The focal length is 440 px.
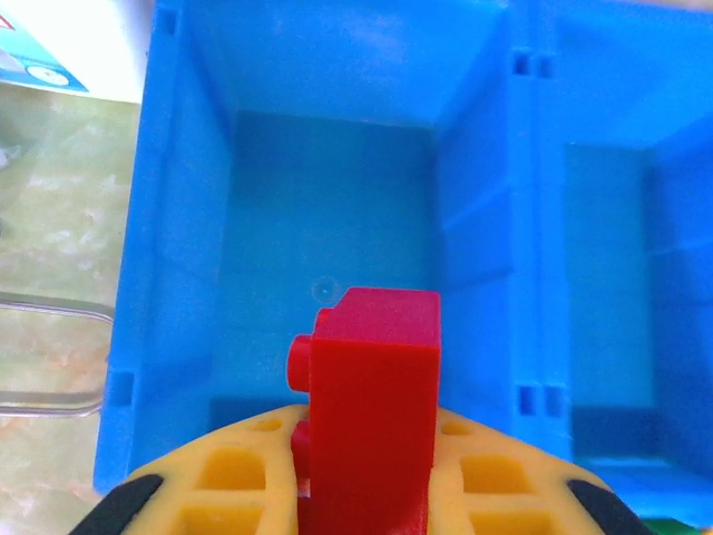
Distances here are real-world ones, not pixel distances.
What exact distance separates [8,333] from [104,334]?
5.1 cm

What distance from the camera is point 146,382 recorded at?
0.497 ft

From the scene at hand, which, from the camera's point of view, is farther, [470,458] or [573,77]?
[573,77]

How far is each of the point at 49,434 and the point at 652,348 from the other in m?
0.37

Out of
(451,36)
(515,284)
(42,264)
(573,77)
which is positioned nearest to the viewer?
(515,284)

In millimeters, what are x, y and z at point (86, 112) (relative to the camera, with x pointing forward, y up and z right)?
(267, 96, -167)

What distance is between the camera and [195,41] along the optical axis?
18.0 cm

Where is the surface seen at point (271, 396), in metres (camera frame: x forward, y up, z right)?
(0.253, -0.075, -0.049)

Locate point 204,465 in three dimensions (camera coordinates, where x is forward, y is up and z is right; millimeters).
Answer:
(64, -29, -22)

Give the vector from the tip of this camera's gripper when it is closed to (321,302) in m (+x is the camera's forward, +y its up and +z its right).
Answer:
(0.169, 0.008, -0.022)

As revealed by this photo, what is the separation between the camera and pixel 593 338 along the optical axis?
11.10 inches

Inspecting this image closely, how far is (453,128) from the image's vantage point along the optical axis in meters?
0.25

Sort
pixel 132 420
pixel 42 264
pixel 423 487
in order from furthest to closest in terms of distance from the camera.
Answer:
pixel 42 264
pixel 132 420
pixel 423 487

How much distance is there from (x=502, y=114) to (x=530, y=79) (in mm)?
17

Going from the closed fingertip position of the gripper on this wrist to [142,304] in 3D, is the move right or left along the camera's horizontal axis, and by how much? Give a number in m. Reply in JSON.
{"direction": "left", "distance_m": 0.074}

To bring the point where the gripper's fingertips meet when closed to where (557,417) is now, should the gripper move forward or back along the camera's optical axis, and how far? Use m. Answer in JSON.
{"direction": "forward", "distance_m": 0.064}

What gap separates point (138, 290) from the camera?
0.15 m

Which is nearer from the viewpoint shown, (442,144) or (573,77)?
(573,77)

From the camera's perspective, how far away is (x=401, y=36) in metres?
0.20

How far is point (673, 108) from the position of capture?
25.1 centimetres

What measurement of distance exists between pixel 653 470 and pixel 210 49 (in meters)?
0.33

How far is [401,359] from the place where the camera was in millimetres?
57

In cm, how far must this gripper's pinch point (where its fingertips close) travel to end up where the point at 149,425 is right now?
10.1

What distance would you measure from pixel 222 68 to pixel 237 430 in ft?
0.64

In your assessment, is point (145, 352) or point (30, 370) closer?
point (145, 352)

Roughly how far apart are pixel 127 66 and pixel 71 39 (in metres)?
0.03

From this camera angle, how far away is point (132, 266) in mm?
150
